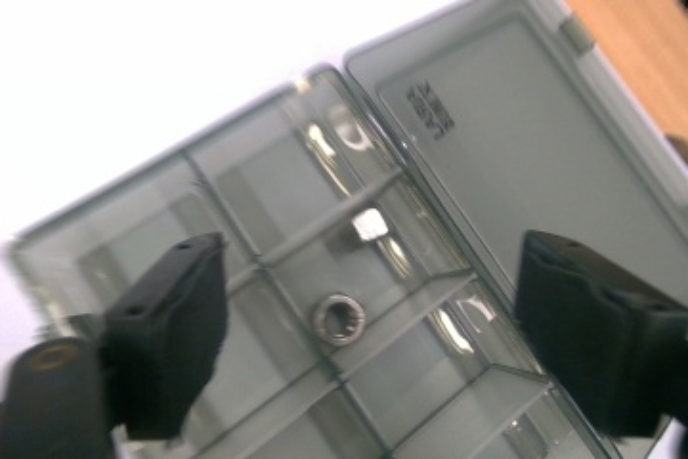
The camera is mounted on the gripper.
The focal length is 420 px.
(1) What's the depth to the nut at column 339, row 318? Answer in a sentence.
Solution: The range from the camera to the nut at column 339, row 318 is 18.4 cm.
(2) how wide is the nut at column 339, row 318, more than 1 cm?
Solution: Yes.
